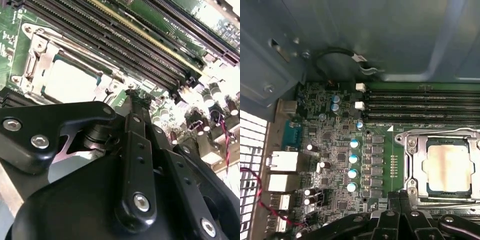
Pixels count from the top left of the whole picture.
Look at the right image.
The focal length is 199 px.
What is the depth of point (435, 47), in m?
0.164
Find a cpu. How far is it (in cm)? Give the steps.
Pixel: (448, 168)
Endpoints: (422, 168), (473, 168)
Span in pixels = 473 - 422 = 51 px
Actual span ≈ 4.9 cm
Depth = focal length · actual span / span in pixels = 199 · 4.9 / 51 = 19.1 cm
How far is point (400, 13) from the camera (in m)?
0.130
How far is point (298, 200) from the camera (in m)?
0.188
